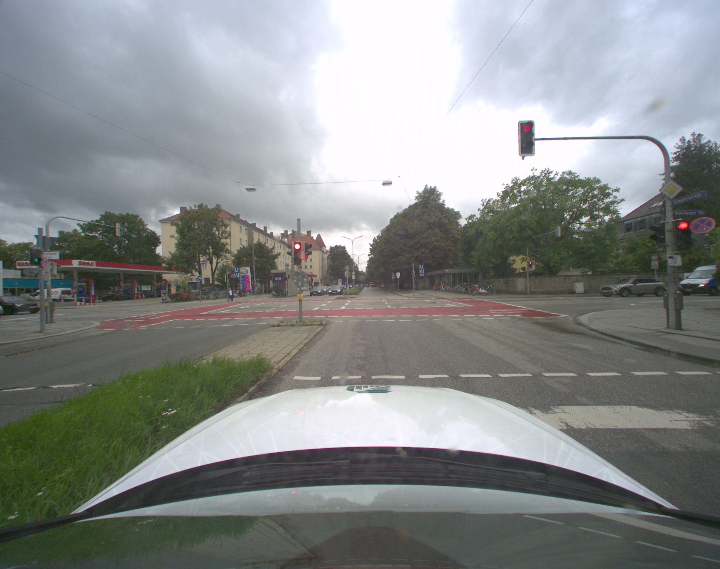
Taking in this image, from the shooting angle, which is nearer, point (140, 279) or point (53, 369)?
point (53, 369)

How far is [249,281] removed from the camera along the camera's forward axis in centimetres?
4694

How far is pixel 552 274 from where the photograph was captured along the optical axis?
95.1 ft

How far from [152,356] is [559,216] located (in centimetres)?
3226

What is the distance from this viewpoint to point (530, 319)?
10618mm

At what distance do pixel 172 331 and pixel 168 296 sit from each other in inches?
1070

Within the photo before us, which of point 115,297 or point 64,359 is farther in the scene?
point 115,297

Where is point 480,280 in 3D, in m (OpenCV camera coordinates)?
(15.25, -0.29, 35.54)

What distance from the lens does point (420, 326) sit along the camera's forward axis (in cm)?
940

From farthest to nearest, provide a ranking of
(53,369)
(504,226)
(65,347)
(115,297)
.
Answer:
1. (115,297)
2. (504,226)
3. (65,347)
4. (53,369)

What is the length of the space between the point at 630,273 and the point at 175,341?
37332 mm

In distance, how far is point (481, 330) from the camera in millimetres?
8581

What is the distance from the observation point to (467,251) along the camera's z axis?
40056 millimetres

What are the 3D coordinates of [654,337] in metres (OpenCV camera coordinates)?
(7.34, 1.36, 6.83)

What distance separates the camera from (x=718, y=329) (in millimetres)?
7304

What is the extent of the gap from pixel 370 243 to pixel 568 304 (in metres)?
60.9

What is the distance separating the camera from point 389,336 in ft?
26.0

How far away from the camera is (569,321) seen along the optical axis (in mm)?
9989

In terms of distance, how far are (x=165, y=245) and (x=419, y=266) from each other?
5464 cm

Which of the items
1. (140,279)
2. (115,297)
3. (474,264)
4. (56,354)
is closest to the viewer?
(56,354)

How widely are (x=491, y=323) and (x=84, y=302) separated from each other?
164 ft

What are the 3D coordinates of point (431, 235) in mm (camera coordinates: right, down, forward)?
(11599, -8114, 47067)
